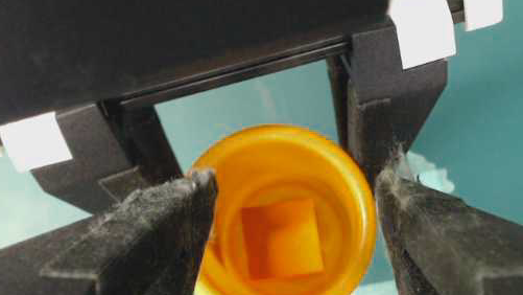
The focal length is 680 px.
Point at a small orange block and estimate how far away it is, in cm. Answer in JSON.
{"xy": [282, 241], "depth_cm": 19.6}
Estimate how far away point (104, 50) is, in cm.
7.7
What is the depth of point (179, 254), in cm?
13.9
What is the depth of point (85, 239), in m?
0.108
